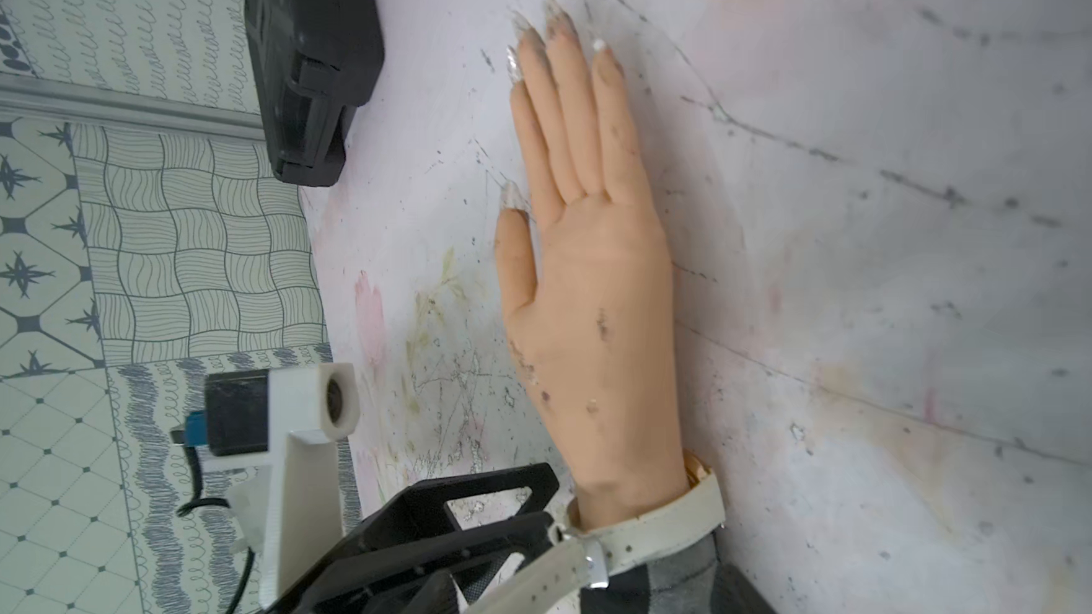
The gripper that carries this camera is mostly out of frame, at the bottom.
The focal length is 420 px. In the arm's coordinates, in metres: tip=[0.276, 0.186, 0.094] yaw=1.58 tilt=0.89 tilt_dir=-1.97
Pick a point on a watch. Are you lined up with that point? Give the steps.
Watch: pixel (661, 528)
Where the gripper would land if lowered straight down: (756, 484)
Offset right in the image ≈ -0.012 m
Offset up in the image ≈ -0.007 m
Image right, in the arm's axes = (cos(yaw), sin(yaw)) = (cos(1.58), sin(1.58)) = (-0.009, 1.000)
Image up, in the arm's axes = (-sin(yaw), cos(yaw)) = (-1.000, -0.009)
Move = offset right × image right + offset up × image up = -0.012 × (-0.009, 1.000) + (-0.007) × (-1.000, -0.009) = (0.007, -0.012) m
New position = tip + move = (0.276, 0.186) + (0.007, -0.012) = (0.283, 0.174) m
Length of the move = √(0.007² + (-0.012)²) = 0.014 m
Lined up (within 0.02 m)? 0.014 < 0.02, so yes
